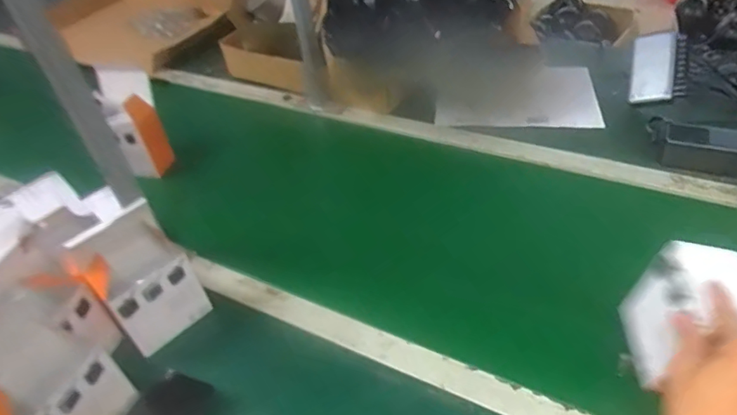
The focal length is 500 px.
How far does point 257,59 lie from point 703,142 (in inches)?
31.33

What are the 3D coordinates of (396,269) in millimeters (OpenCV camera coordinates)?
(58, 130, 1059)

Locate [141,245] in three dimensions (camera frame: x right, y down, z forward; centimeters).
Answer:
(-26.6, 4.5, 59.0)

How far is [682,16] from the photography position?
169.2cm

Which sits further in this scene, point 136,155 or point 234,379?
point 136,155

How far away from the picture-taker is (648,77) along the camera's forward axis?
0.840 m

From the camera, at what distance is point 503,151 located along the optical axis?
2.721 ft

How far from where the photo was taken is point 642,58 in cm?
84.4

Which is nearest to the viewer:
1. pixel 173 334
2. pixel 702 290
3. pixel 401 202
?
pixel 702 290

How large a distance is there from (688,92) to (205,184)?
2.804 ft

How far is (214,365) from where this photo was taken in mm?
586

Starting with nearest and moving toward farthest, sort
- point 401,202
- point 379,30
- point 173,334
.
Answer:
point 173,334 < point 379,30 < point 401,202

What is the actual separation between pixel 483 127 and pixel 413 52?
0.197m

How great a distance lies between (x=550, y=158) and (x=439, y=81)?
247mm

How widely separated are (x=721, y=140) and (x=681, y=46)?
0.666 feet

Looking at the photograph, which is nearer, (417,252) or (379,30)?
(379,30)

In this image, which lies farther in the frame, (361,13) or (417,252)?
(417,252)

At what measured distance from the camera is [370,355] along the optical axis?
0.585 meters

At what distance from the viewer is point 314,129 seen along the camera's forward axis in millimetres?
973

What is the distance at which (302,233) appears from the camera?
3.457ft

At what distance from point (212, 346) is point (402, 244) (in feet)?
1.768

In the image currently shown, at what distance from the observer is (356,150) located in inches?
39.54

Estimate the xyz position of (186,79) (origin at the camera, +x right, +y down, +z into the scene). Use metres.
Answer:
(-0.397, -0.280, 1.100)
